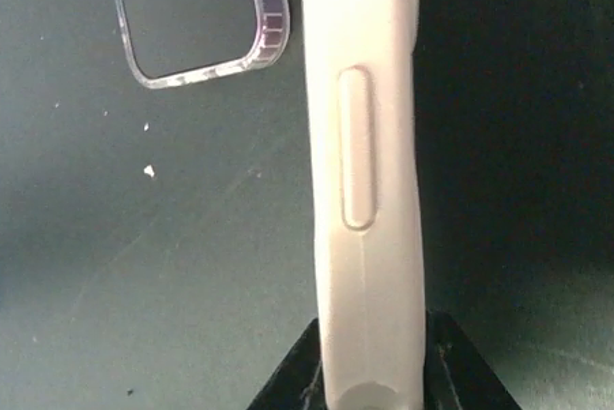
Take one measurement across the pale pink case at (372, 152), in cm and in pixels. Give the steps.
Physical size ≈ 1.2 cm
Opposite edges: (312, 155), (414, 151)
Size in the image = sqrt((414 - 312)^2 + (155 - 151)^2) = 102 px
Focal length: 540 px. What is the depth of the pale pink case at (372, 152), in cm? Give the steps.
Depth = focal length * physical size / size in the image = 540 * 1.2 / 102 = 6.4 cm
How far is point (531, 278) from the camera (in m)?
0.121
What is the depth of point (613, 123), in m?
0.104
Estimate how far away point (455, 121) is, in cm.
12.5
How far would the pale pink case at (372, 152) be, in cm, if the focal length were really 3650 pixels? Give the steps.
Depth = focal length * physical size / size in the image = 3650 * 1.2 / 102 = 42.9 cm
